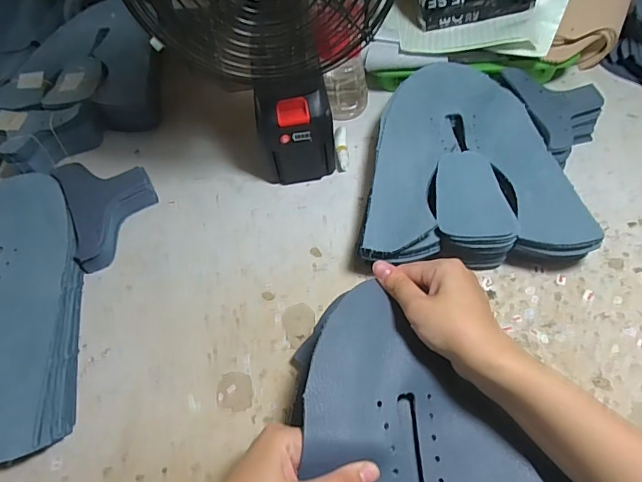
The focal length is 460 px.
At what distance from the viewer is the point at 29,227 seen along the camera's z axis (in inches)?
18.27

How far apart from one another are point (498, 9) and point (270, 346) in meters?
0.458

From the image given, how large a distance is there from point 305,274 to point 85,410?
0.221 metres

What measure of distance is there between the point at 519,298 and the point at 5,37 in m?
1.157

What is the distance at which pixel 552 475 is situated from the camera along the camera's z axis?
0.309m

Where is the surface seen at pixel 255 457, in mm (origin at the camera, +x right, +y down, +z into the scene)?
(-41, 134, 283)

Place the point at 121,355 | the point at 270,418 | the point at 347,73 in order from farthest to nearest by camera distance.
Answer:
the point at 347,73 → the point at 121,355 → the point at 270,418

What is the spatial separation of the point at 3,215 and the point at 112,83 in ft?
0.670

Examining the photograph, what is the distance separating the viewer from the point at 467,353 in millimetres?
299

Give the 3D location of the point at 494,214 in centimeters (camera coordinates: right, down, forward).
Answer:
(15.1, -2.3, 39.7)

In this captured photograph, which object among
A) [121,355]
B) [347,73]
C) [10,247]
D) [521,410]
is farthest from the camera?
[347,73]

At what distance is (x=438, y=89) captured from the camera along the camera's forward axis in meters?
0.502

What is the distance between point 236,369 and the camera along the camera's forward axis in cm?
39.0

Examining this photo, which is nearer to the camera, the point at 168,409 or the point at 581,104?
the point at 168,409

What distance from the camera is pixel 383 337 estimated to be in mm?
341

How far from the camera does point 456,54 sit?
1.748ft

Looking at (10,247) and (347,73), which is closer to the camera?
(10,247)

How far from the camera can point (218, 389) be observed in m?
0.381

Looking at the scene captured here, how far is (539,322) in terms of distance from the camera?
0.389 m

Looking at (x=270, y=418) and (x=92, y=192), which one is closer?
(x=270, y=418)

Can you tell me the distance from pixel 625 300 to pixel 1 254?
58.1 cm

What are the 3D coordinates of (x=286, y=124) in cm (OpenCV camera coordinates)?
(-3.3, -11.2, 43.5)

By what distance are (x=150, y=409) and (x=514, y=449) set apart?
0.922ft
